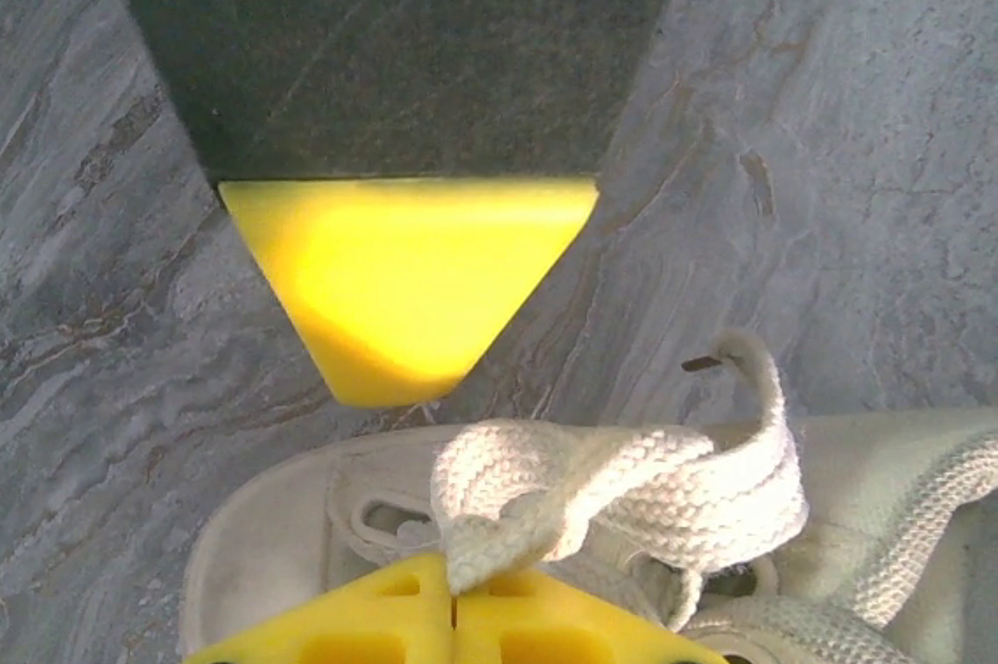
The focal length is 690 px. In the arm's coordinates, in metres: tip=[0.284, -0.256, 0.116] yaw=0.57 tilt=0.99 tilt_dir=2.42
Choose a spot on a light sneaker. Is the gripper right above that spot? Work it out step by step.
Light sneaker: pixel (831, 612)
Spot straight below the gripper: (605, 643)
Error right in the picture ≈ 0.047 m
Error up in the picture ≈ -0.003 m
Picture right, in the arm's axes = (cos(yaw), sin(yaw)) = (cos(0.57), sin(0.57)) = (0.842, 0.540)
Picture up, in the arm's axes = (-sin(yaw), cos(yaw)) = (-0.540, 0.842)
Move = error right × picture right + error up × picture up = 0.047 × (0.842, 0.540) + (-0.003) × (-0.540, 0.842) = (0.041, 0.023) m
Goal = tip + move = (0.284, -0.256) + (0.041, 0.023) = (0.325, -0.233) m
Length of the move = √(0.041² + 0.023²) = 0.047 m
Lined up (within 0.02 m)? 0.047 ≥ 0.02, so no
